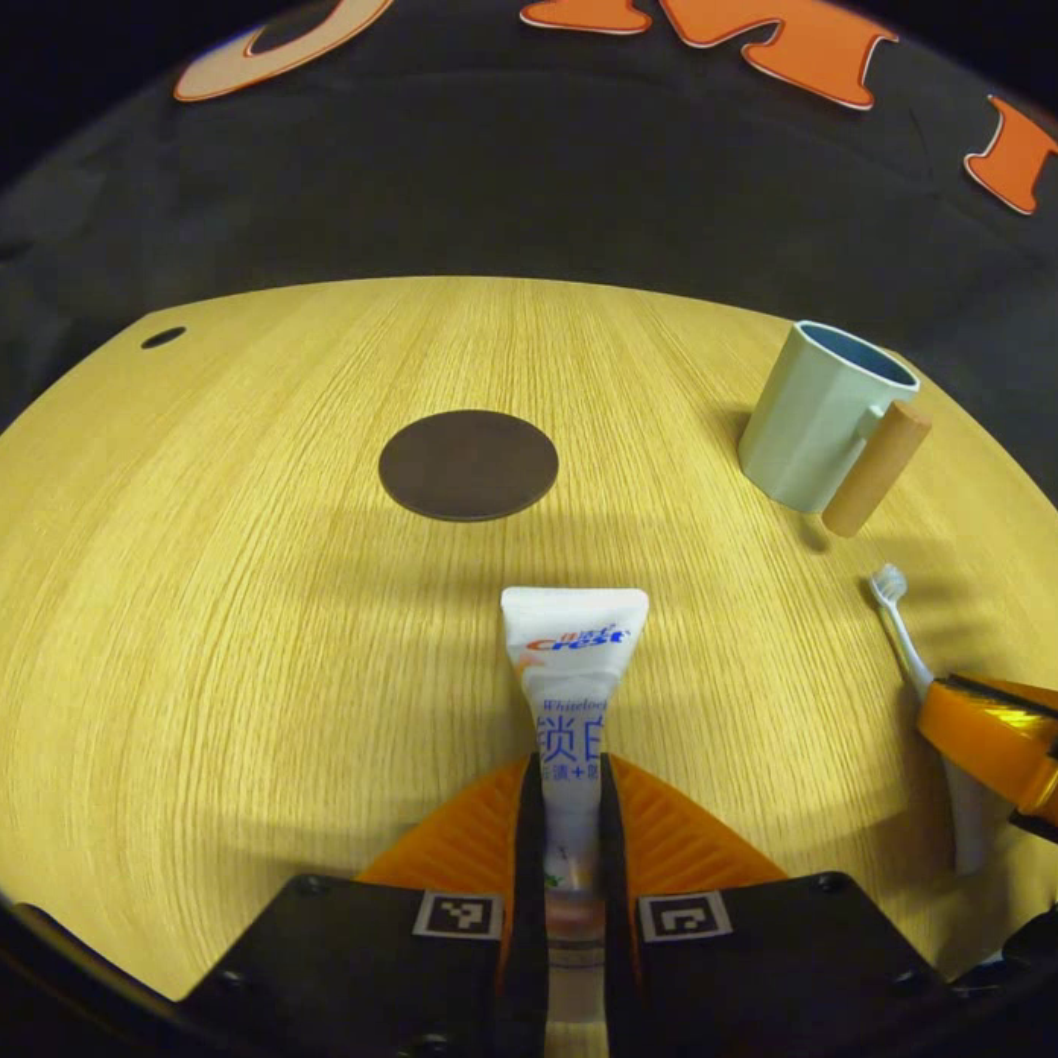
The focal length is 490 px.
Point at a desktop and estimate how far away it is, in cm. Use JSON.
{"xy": [204, 608], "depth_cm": 16.5}
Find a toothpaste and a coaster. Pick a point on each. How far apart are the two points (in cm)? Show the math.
Toothpaste: at (569, 684), depth: about 14.0 cm
Coaster: at (468, 465), depth: about 23.5 cm
Gap in the image plane: about 10.9 cm
Depth gap = 23.5 - 14.0 = 9.5 cm
Total distance = sqrt(gap in the image plane^2 + depth gap^2) = sqrt(10.9^2 + 9.5^2) = 14.5 cm
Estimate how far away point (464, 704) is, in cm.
15.7
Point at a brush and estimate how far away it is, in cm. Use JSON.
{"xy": [911, 646], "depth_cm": 19.4}
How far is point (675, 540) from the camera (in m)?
0.224
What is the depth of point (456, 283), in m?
0.460
